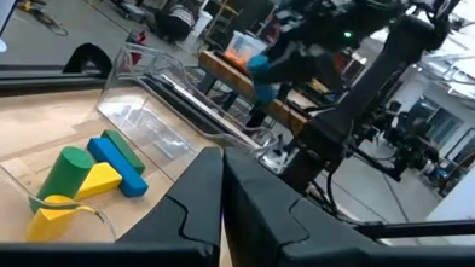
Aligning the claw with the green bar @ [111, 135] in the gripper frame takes 11 centimetres left and 16 centimetres down.
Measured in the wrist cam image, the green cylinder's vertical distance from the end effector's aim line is 11 centimetres down.
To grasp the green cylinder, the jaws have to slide left.
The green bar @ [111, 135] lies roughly 41 centimetres from the fingertips.
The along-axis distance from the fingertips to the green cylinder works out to 19 centimetres.
